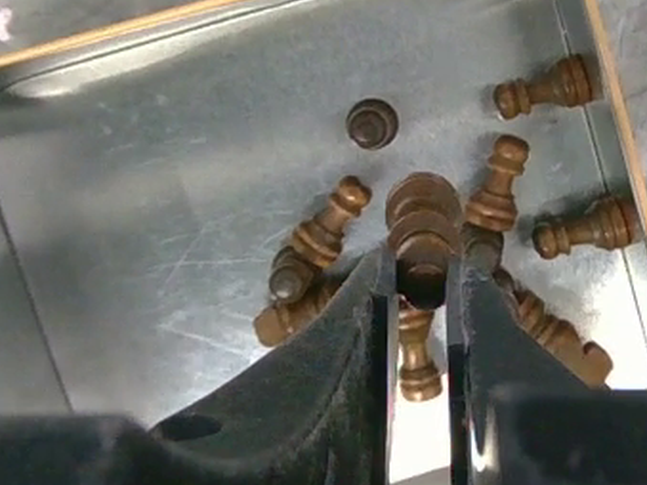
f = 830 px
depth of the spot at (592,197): 0.251 metres
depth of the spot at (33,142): 0.268 metres
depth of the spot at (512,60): 0.246 metres
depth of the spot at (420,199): 0.177 metres
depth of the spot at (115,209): 0.270 metres
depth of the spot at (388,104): 0.254 metres
